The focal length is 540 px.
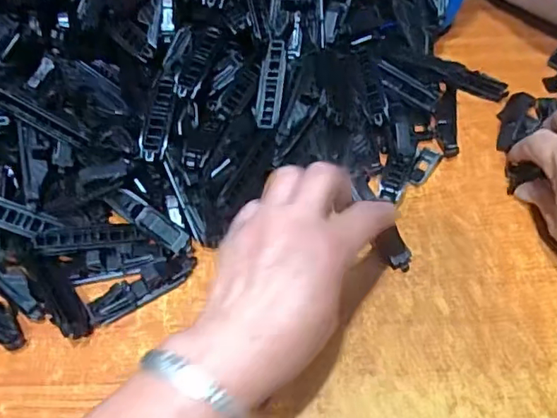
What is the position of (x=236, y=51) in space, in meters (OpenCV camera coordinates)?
(-0.035, -0.131, 0.450)

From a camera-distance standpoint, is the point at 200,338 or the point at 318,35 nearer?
the point at 200,338

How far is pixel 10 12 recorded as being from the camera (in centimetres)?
43.2

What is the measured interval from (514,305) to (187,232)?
235mm

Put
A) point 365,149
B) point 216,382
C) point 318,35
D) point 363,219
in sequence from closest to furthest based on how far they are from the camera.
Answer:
1. point 216,382
2. point 363,219
3. point 365,149
4. point 318,35

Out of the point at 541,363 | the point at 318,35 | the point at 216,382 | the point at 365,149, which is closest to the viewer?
the point at 216,382

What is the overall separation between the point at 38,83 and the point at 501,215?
373 millimetres

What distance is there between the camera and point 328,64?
18.06 inches

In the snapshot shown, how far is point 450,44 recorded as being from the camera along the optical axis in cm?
53.4

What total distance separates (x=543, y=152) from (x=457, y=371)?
0.514 ft

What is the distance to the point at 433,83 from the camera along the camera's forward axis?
0.464 metres

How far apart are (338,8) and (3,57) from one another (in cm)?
27.9

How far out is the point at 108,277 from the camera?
15.30 inches

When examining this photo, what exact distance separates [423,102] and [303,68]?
0.107 meters

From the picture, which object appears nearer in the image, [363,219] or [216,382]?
[216,382]

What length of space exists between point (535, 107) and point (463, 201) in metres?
0.127

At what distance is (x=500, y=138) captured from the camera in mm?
450

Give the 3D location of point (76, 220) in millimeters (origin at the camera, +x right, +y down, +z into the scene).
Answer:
(-147, 8, 401)

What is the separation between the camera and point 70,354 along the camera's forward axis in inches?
14.19

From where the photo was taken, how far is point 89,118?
1.357 ft

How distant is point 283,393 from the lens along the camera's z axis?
345mm

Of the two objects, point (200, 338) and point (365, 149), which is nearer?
point (200, 338)

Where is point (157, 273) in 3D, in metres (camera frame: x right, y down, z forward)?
(-0.084, 0.045, 0.378)
